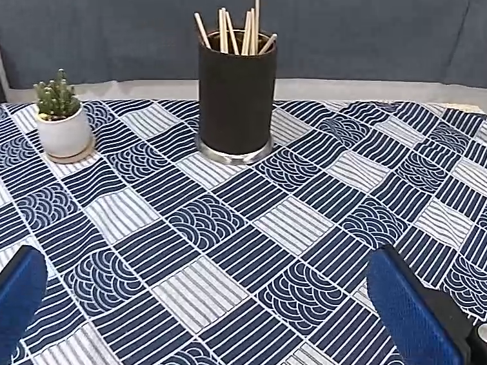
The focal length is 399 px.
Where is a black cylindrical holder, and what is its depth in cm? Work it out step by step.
Position in the image: (237, 100)
Edges: (199, 98), (274, 99)
Apparent size = √((274 − 199)² + (99 − 98)²) = 75 px
True size ≈ 10.2 cm
Depth = focal length × true size / apparent size = 399 × 10.2 / 75 = 54.3 cm
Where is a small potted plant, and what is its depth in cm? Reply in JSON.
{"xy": [62, 120], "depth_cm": 52.3}
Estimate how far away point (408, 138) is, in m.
0.609
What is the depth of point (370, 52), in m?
0.715
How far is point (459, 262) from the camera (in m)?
0.396
